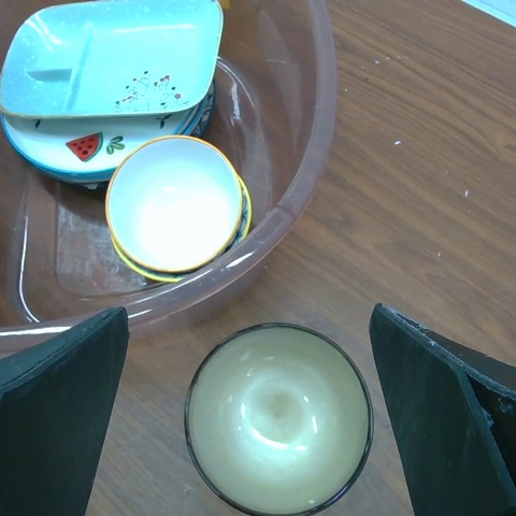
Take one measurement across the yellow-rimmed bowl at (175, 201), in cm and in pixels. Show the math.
Actual size ~ 11.4 cm
Edge pixels: (114, 246), (232, 165)
Size in pixels = sqrt((232 - 114)**2 + (246 - 165)**2) = 143 px
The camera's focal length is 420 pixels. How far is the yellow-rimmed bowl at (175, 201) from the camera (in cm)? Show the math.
Depth = focal length * actual size / size in pixels = 420 * 11.4 / 143 = 33.5 cm
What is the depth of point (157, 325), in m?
0.383
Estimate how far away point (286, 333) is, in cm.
31.6
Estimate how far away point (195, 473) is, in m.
0.340
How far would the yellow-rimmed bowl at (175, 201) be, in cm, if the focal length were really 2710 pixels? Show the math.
Depth = focal length * actual size / size in pixels = 2710 * 11.4 / 143 = 216.0 cm
